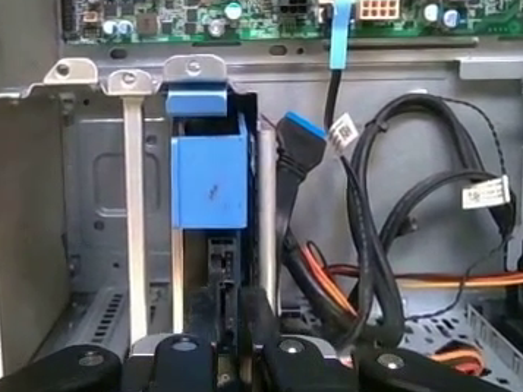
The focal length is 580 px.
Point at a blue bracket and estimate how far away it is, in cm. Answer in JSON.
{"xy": [207, 164], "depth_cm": 16.4}
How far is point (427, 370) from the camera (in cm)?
10.2
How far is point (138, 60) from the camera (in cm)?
31.1
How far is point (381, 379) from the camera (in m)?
0.10
